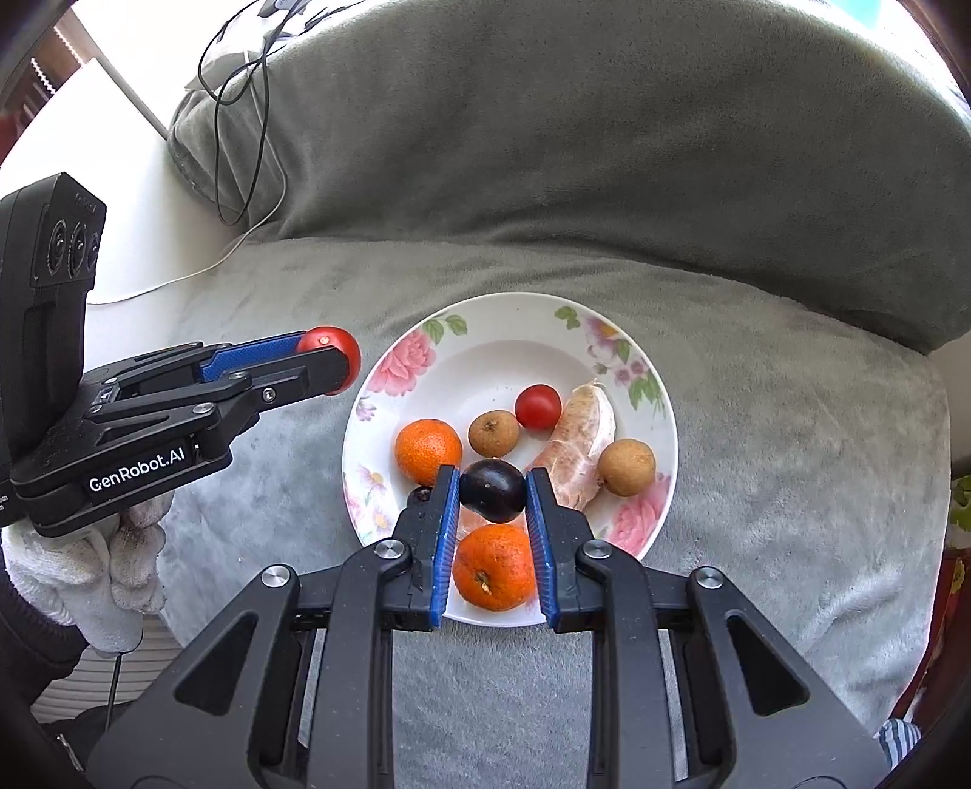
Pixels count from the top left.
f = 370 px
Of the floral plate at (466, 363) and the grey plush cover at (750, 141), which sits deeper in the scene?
The floral plate
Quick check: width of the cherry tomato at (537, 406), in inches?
Approx. 1.0 inches
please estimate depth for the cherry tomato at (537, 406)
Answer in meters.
Approx. 0.193 meters
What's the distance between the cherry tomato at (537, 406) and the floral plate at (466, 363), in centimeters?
Approx. 5.5 centimeters
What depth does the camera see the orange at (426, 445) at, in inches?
Approx. 7.3 inches
